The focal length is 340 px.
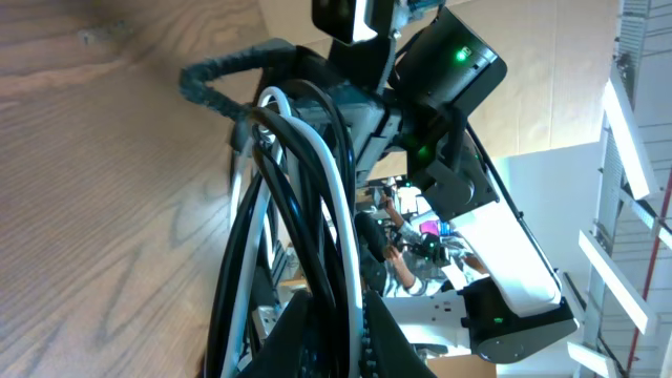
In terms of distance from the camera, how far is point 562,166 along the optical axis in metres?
3.703

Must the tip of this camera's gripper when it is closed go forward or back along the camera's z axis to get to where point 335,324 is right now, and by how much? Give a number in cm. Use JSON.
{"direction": "back", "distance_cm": 2.3}

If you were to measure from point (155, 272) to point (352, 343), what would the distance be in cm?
43.2

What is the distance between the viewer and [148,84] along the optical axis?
44.8 centimetres

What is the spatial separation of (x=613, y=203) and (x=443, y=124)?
167.20 inches

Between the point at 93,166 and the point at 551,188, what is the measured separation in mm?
4394

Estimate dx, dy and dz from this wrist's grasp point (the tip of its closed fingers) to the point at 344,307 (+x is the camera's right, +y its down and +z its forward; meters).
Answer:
(0.003, -0.006, -0.014)

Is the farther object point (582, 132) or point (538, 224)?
point (538, 224)

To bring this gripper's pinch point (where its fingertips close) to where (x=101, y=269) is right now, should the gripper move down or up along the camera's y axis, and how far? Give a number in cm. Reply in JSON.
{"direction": "down", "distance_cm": 5.0}

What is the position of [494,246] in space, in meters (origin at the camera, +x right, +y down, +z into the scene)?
(0.159, 0.058, 0.347)

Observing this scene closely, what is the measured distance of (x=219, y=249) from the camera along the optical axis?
0.553 m

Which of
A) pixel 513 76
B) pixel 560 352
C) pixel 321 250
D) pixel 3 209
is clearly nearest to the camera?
pixel 321 250

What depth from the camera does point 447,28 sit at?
0.813ft

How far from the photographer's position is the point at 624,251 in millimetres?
3578

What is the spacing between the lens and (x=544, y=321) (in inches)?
15.23

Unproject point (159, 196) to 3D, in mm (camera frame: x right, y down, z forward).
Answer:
(-233, 9, 441)

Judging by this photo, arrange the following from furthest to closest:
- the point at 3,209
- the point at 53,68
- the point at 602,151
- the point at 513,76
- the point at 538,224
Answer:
1. the point at 538,224
2. the point at 602,151
3. the point at 513,76
4. the point at 53,68
5. the point at 3,209

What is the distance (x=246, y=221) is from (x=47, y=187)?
0.322 m

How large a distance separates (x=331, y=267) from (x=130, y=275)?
38.8 centimetres

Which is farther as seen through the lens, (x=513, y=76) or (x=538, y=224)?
(x=538, y=224)

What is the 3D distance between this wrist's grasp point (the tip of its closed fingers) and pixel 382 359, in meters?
0.037

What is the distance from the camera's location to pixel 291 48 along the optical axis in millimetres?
234

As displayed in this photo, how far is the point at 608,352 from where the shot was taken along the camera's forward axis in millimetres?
4184

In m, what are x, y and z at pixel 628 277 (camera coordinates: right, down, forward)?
(3.186, 0.969, 3.706)

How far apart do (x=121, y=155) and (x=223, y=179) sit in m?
0.202

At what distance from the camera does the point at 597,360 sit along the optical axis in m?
4.086

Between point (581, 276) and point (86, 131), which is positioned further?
point (581, 276)
